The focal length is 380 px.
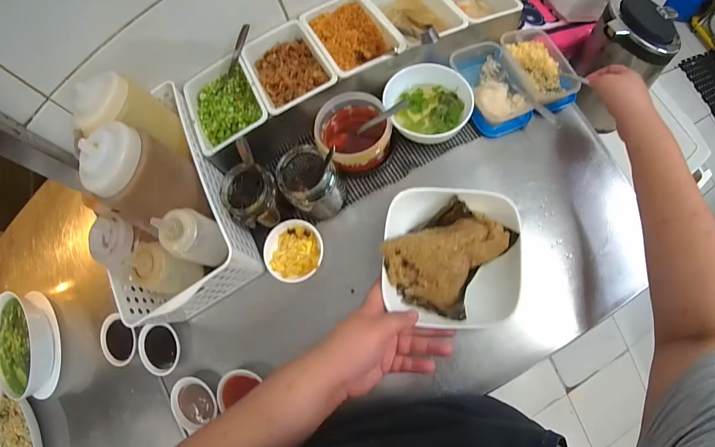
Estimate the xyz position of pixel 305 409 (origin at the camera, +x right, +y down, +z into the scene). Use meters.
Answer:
(-0.048, 0.162, 0.304)

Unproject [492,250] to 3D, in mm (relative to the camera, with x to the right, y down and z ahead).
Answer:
(138, 26, 370)

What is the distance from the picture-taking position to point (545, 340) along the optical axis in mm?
393

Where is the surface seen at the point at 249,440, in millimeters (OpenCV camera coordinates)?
(-99, 187, 285)

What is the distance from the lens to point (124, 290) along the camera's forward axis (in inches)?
14.57

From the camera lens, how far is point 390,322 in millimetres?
345

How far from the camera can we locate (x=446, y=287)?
1.229 feet

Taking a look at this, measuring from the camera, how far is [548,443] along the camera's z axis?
8.09 inches

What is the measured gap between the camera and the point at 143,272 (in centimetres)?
32.8

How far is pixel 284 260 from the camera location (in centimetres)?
44.0

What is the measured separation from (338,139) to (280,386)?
0.293 meters

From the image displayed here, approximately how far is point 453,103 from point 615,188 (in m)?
0.242

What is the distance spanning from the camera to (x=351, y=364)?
318 mm

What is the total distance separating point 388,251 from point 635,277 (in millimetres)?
319

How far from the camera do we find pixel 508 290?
14.76 inches
